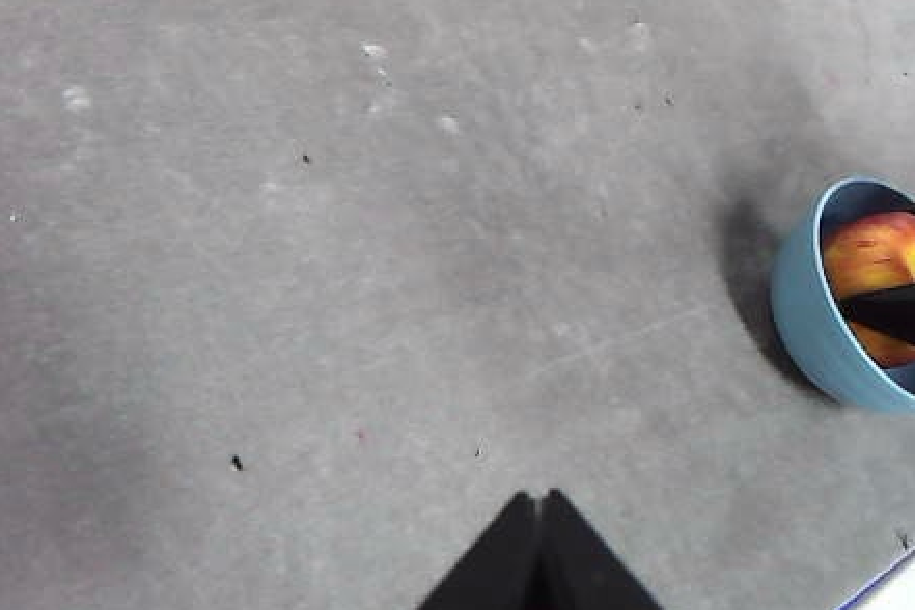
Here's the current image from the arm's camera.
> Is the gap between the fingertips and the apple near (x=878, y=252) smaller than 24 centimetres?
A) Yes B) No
B
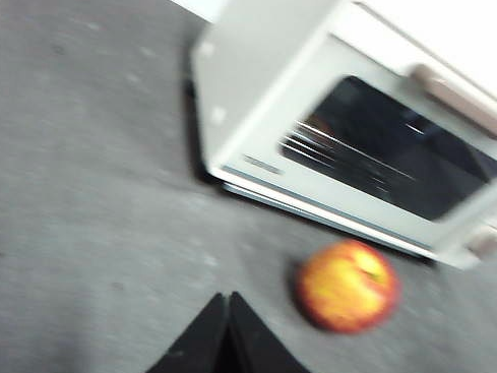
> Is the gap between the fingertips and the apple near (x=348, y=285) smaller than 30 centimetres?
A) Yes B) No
A
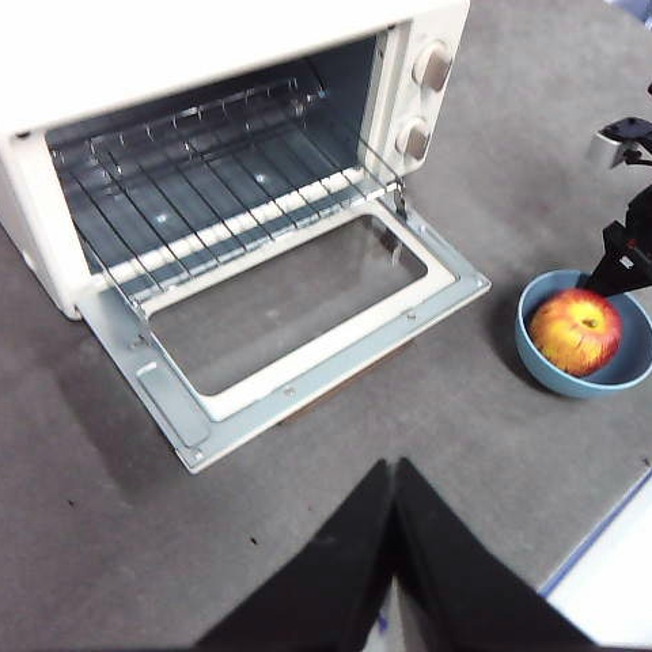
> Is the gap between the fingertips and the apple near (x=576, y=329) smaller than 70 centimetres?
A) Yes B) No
A
